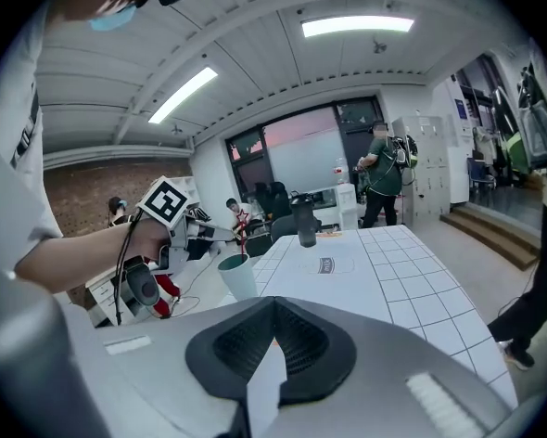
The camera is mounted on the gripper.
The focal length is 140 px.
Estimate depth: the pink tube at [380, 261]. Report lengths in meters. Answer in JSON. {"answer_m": null}
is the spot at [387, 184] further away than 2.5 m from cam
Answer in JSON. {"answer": false}
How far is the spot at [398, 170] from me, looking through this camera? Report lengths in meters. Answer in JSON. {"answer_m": 1.23}
